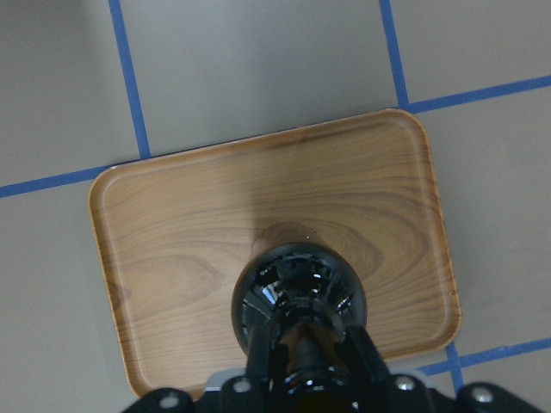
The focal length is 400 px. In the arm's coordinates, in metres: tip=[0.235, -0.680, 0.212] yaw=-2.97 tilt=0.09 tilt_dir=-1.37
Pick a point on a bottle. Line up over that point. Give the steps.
Bottle: pixel (297, 297)
Where the gripper would land: (308, 350)
Offset right in the picture ~ -0.004 m
Offset up in the picture ~ 0.015 m
Picture right, in the arm's axes = (cos(yaw), sin(yaw)) = (cos(-2.97), sin(-2.97)) = (-0.985, -0.171)
Picture up, in the arm's axes = (-sin(yaw), cos(yaw)) = (0.171, -0.985)
Move = offset right * picture right + offset up * picture up = -0.004 * (-0.985, -0.171) + 0.015 * (0.171, -0.985) = (0.007, -0.014) m
Goal = tip + move = (0.235, -0.680) + (0.007, -0.014) = (0.242, -0.694) m
Distance to move = sqrt(0.007**2 + (-0.014)**2) = 0.016 m
Lined up to begin with (within 0.02 m)? 0.016 < 0.02, so yes
